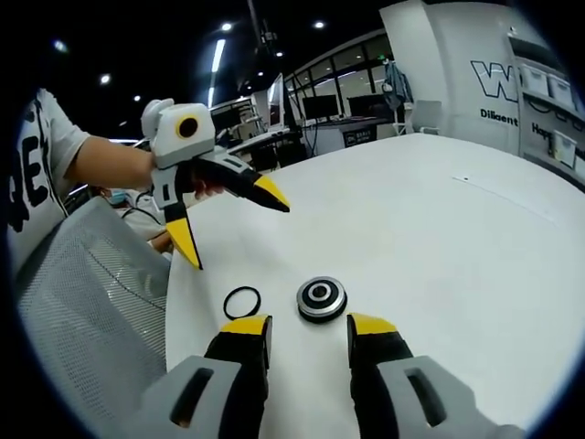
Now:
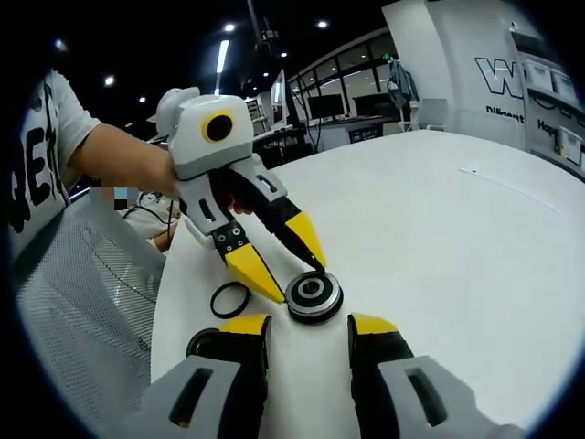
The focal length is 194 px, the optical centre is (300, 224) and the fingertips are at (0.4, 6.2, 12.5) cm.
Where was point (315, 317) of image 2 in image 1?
[322, 318]
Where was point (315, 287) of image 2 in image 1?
[323, 291]
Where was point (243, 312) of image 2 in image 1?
[254, 314]
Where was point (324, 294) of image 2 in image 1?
[331, 297]
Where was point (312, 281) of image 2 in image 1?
[320, 285]
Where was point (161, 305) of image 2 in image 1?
[172, 308]
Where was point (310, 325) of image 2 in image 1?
[316, 324]
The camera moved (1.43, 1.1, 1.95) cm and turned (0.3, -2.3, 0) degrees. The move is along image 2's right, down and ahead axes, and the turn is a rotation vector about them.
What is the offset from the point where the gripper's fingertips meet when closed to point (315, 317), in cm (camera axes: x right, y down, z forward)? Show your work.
Same point in image 1: (322, 318)
Lens distortion: too large to triangulate
Depth by eye ≈ 12.4 cm
Right of the camera ≈ 1.0 cm
Down from the camera ≈ 6.5 cm
Offset = (right, down, depth) - fingertips = (1.0, 6.5, 12.4) - (0.4, 6.2, 12.5) = (0.6, 0.3, -0.1) cm
Would the fingertips close on that exact spot? yes
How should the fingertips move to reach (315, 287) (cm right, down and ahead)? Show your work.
Same point in image 1: (323, 291)
Lens distortion: small
Without the rotation = (323, 291) rotated by (-0.3, 2.3, 0) degrees = (331, 293)
Shift in x = 331 - 315 = 16 px
Pixels from centre = 331 - 300 = 31 px
Depth = (focal length × move right - pixels from centre × move ahead) / shift = (194 × 1.43 - 31 × 1.95) / 16 = (277.42 - 60.45) / 16 = 216.97 / 16 = 13.6 cm
Right of the camera ≈ 1.1 cm
Down from the camera ≈ 4.6 cm
Offset = (right, down, depth) - fingertips = (1.1, 4.6, 13.6) - (0.4, 6.2, 12.5) = (0.7, -1.6, 1.1) cm
Would the fingertips close on that exact spot? maybe
